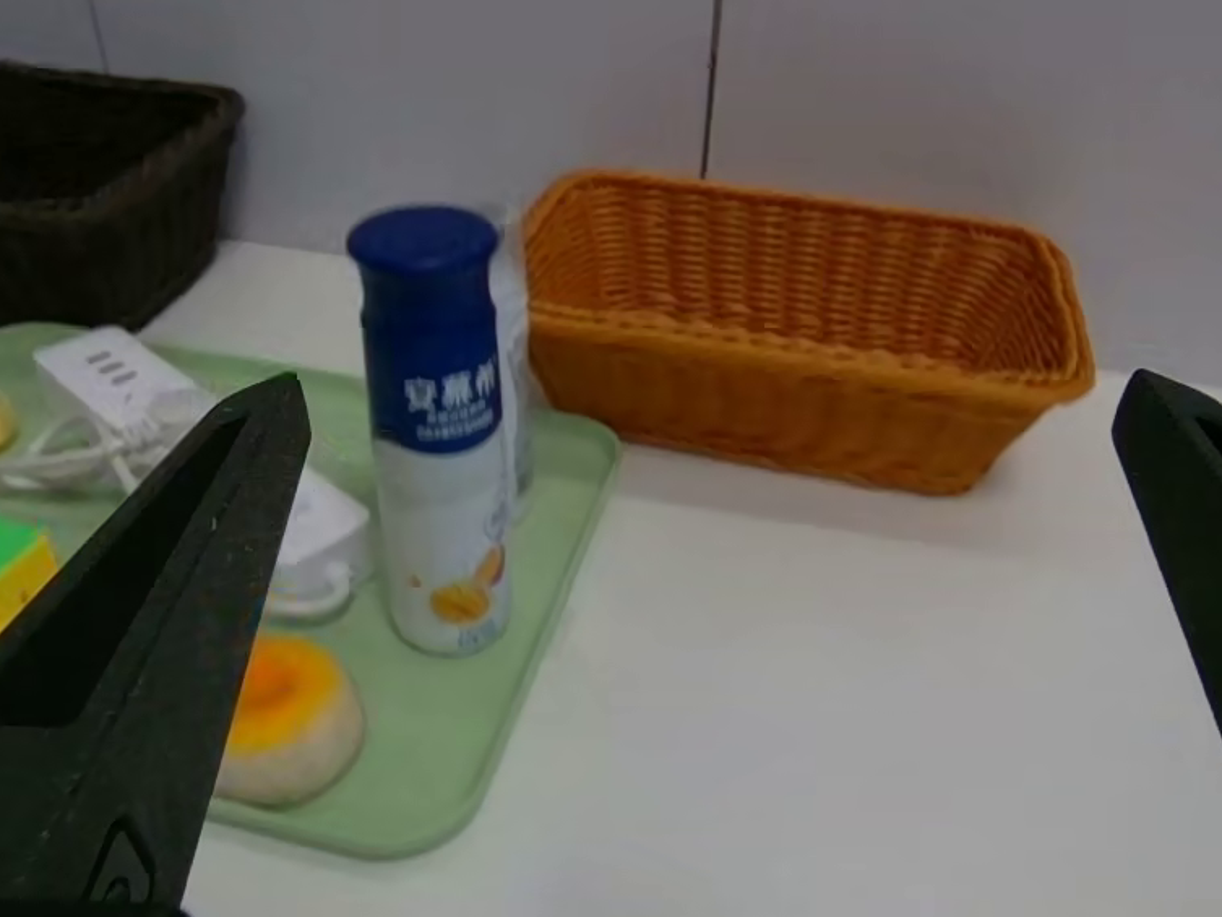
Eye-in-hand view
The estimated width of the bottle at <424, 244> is 4.3cm.
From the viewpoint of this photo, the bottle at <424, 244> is 33.1cm away.
